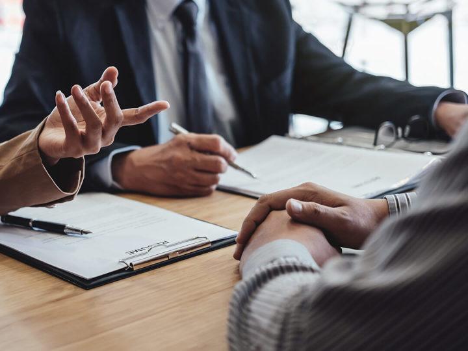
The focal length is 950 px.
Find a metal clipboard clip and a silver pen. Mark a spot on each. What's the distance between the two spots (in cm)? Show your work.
Metal clipboard clip: at (166, 254), depth ≈ 107.5 cm
Silver pen: at (42, 225), depth ≈ 117.3 cm
Gap across the image ≈ 15.4 cm
Depth gap = 117.3 − 107.5 = 9.8 cm
Distance = √(gap across the image² + depth gap²) = √(15.4² + 9.8²) = 18.3 cm
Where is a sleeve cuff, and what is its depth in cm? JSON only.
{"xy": [62, 173], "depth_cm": 120.6}
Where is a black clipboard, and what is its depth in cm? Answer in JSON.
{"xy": [75, 277], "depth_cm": 103.2}
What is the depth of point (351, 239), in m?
1.036
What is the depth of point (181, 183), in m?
1.336
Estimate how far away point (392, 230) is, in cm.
79.2
